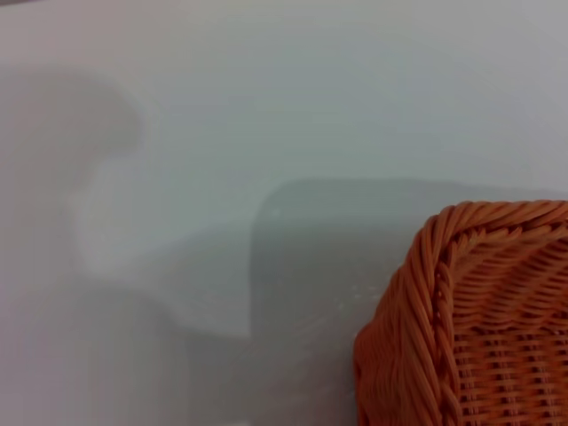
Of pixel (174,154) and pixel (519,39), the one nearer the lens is pixel (174,154).
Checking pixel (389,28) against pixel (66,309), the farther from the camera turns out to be pixel (389,28).
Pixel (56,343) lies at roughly 22.9 centimeters from the camera.
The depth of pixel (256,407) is 24.4 centimeters.
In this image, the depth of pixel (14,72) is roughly 25.0 centimeters.
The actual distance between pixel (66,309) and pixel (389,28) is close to 24.0 centimeters.
